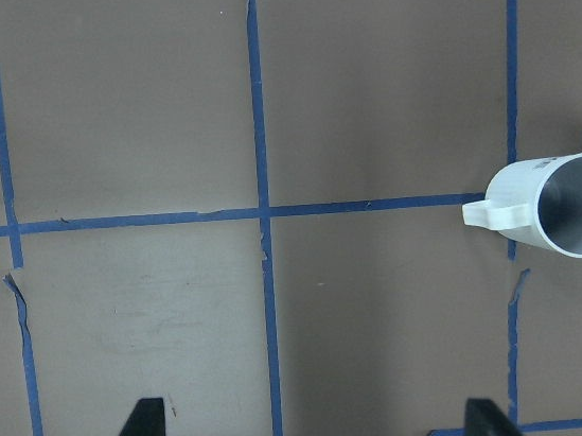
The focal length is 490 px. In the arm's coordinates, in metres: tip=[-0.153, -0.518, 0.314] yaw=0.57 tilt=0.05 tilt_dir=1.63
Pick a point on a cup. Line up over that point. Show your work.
Cup: at (547, 203)
Going straight down, the gripper lands at: (280, 271)
Error right in the image ≈ 0.261 m
Error up in the image ≈ 0.061 m
Image right, in the arm's axes = (cos(yaw), sin(yaw)) = (cos(0.57), sin(0.57)) = (0.842, 0.540)
Image up, in the arm's axes = (-sin(yaw), cos(yaw)) = (-0.540, 0.842)
Move = error right × image right + error up × image up = 0.261 × (0.842, 0.540) + 0.061 × (-0.540, 0.842) = (0.187, 0.192) m
New position = tip + move = (-0.153, -0.518) + (0.187, 0.192) = (0.034, -0.326) m
Length of the move = √(0.187² + 0.192²) = 0.268 m
Lined up before the move (within 0.02 m)? 0.268 ≥ 0.02, so no
